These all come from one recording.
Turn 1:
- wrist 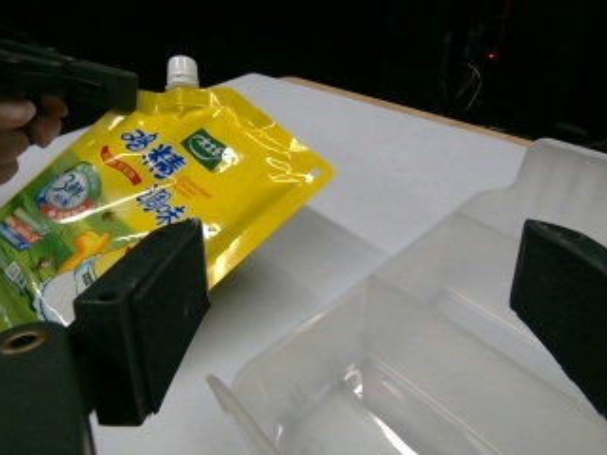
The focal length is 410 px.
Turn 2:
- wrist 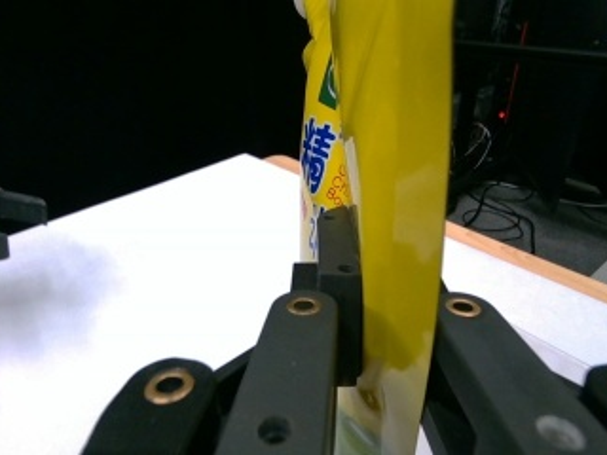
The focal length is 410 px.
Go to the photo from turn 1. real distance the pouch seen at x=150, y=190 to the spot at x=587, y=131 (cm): 199.0
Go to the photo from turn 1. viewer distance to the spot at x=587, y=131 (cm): 170.3
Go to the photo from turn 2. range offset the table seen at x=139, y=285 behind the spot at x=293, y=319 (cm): 37.0
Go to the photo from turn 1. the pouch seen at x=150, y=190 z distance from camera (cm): 26.0
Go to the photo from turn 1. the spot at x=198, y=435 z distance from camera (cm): 20.9
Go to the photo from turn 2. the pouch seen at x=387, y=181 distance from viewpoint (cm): 6.0
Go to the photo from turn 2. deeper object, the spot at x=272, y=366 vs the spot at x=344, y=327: spot at x=344, y=327
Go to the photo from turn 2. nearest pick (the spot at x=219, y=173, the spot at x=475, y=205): spot at x=219, y=173
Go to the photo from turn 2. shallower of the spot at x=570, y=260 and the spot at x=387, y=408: spot at x=387, y=408
